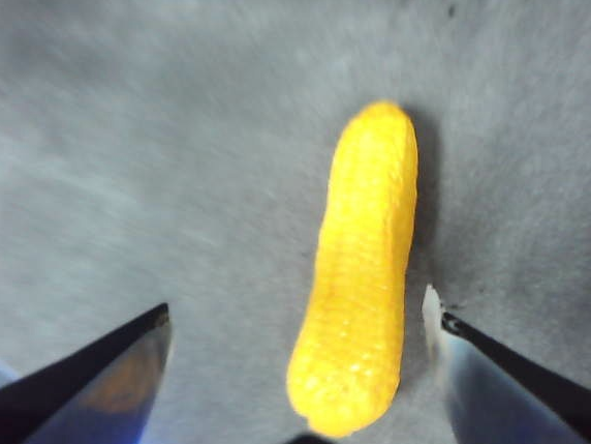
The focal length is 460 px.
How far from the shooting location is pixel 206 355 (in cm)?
22.7

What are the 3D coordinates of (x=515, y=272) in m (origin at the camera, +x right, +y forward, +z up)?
(0.088, 0.186, -0.020)

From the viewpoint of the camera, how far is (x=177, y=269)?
0.243 m

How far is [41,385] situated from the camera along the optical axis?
3.33 inches

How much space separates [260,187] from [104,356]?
14.7 centimetres

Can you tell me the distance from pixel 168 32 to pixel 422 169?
173mm

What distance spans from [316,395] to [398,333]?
0.120ft

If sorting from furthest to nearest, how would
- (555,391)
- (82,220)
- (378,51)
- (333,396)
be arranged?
(82,220), (378,51), (333,396), (555,391)

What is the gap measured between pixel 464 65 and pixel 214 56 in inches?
5.27

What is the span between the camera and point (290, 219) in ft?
0.741

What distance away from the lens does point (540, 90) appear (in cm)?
19.7

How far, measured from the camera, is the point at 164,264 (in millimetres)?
246

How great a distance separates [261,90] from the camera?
24.7cm

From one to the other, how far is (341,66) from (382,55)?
21mm

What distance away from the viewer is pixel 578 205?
18.3 cm

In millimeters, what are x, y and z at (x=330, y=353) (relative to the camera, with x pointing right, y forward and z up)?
(12, 160, -45)

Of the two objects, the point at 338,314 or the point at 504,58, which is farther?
the point at 504,58

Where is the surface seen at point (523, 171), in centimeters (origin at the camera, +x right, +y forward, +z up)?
(9.4, 19.3, 2.1)

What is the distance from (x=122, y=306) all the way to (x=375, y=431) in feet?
0.471

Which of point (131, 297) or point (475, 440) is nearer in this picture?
point (475, 440)

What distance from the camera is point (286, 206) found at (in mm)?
228

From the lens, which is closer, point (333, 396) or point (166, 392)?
point (333, 396)

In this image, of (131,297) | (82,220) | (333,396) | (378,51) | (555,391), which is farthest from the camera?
(82,220)
